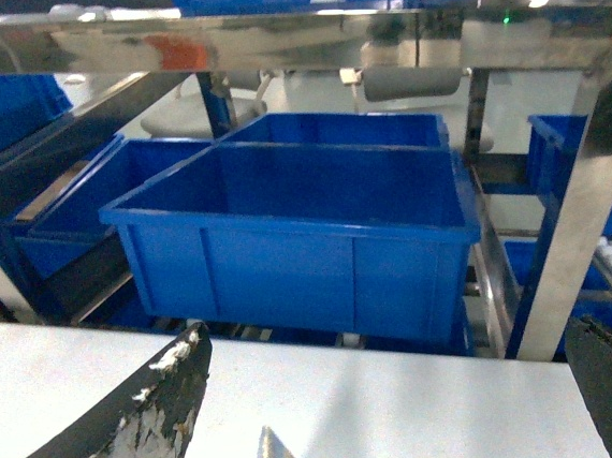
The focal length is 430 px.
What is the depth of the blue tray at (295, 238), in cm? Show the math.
True span ≈ 43.2 cm
Edge pixels: (120, 232), (470, 245)
Span in the image = √((470 − 120)² + (245 − 232)²) = 350 px
Distance = focal length × true span ÷ span in the image = 430 × 43.2 ÷ 350 = 53.1 cm
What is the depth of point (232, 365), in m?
0.493
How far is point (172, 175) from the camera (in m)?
0.663
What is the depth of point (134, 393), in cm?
7.2
